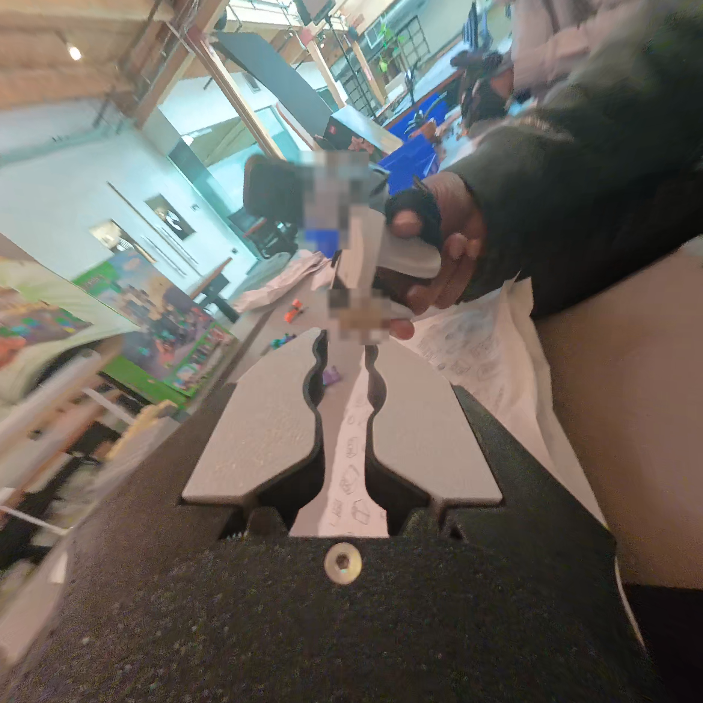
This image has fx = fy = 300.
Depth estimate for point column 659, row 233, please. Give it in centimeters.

About 20.9 centimeters from the camera.

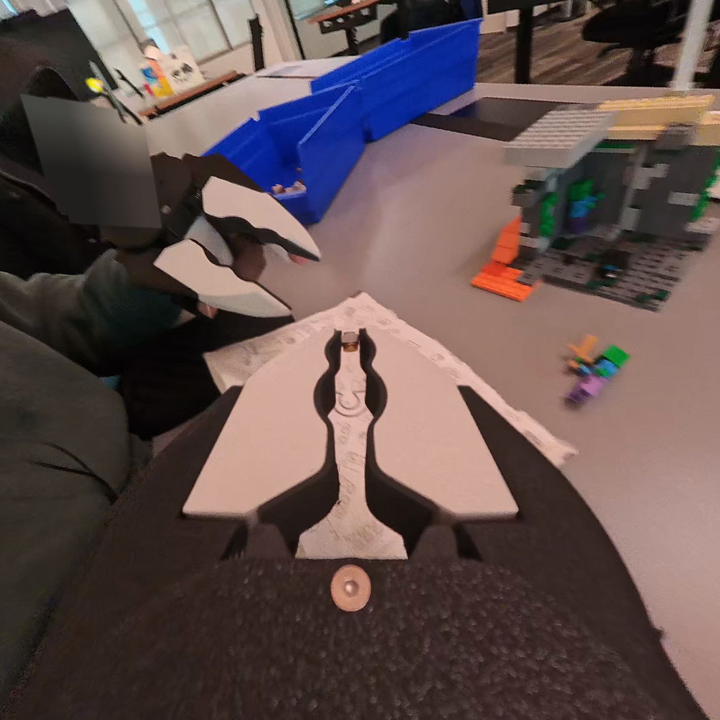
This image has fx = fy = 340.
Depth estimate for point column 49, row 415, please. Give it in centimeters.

About 22.4 centimeters from the camera.

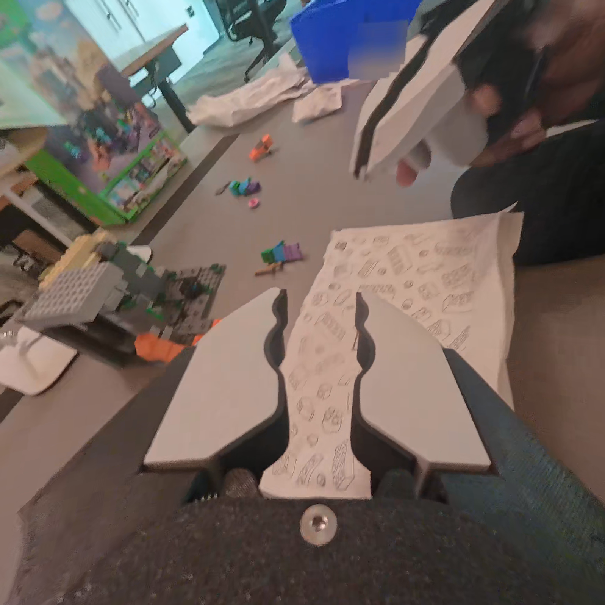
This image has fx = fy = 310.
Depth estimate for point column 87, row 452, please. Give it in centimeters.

About 6.5 centimeters from the camera.

